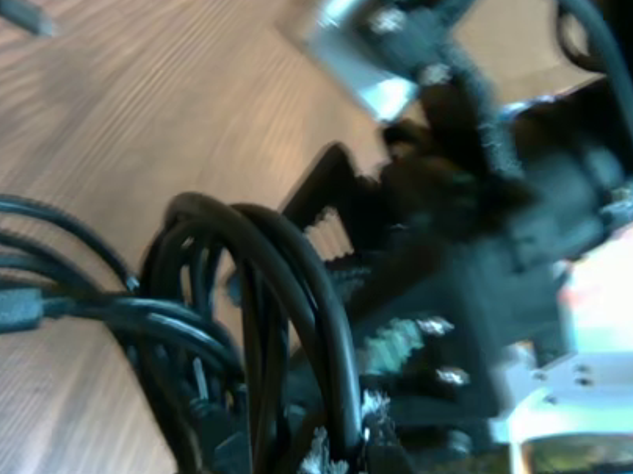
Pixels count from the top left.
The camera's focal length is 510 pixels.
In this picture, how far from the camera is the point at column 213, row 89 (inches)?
17.3 in
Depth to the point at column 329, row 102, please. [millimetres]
648 mm
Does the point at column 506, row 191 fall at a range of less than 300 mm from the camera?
Yes
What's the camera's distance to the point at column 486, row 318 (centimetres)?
13.4 cm
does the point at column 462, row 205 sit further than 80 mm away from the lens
Yes
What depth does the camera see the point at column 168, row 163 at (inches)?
14.7 in
